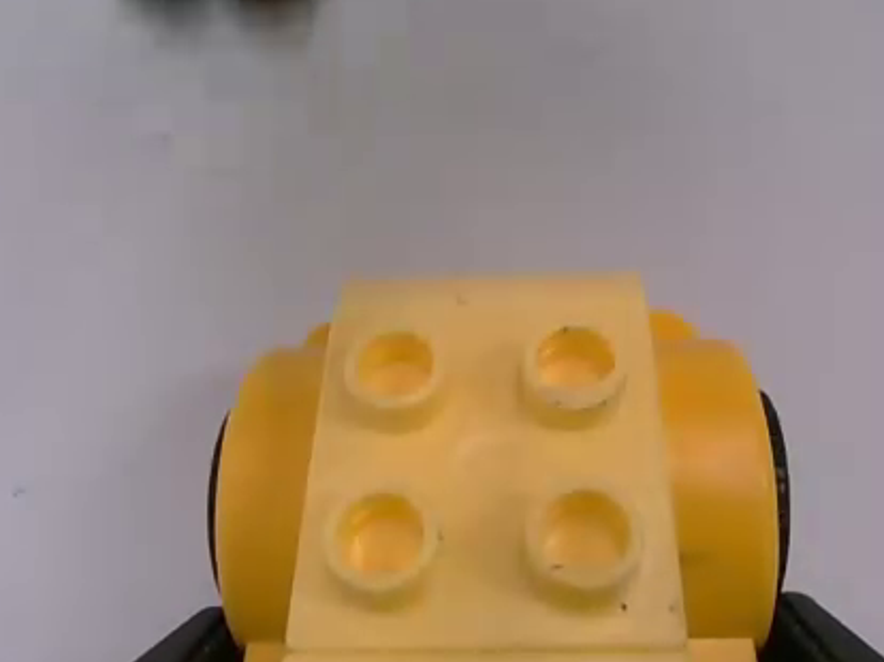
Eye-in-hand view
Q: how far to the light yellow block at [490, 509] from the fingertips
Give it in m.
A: 0.033
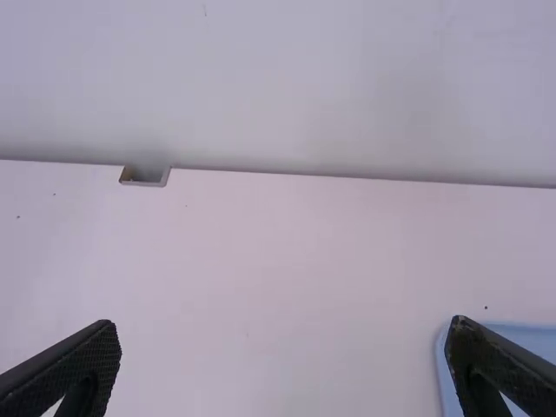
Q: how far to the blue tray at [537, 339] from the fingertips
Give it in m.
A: 0.361
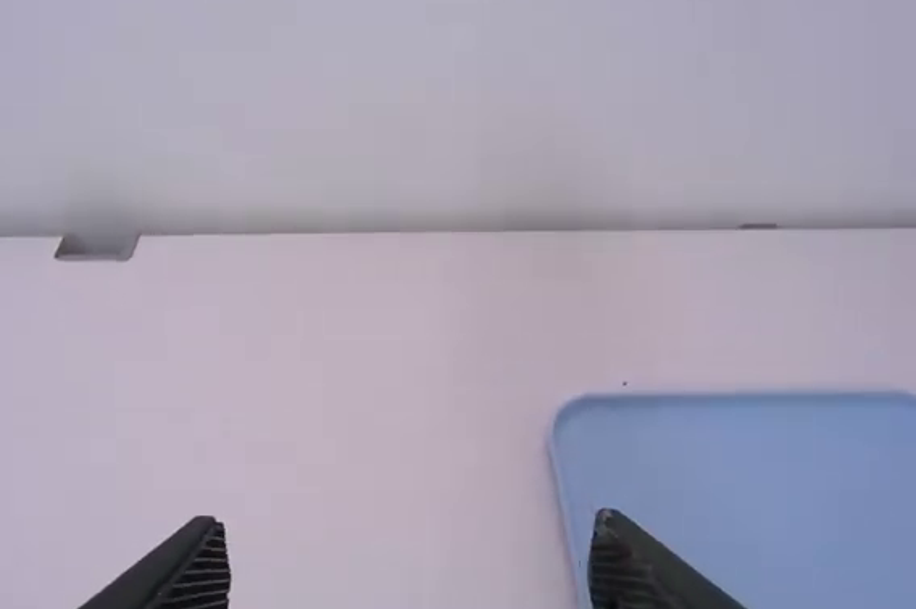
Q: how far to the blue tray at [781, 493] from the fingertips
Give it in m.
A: 0.374
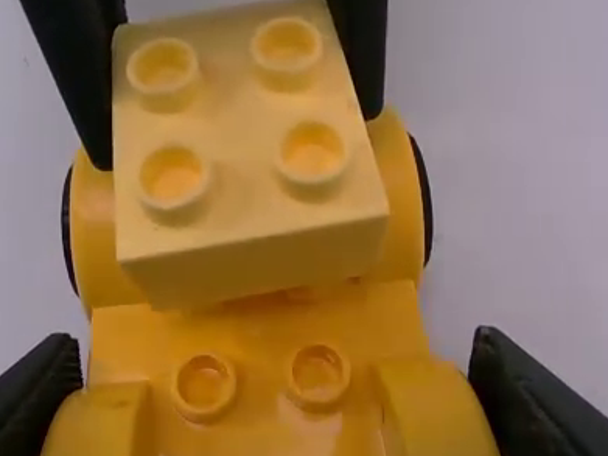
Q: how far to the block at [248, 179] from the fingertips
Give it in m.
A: 0.035
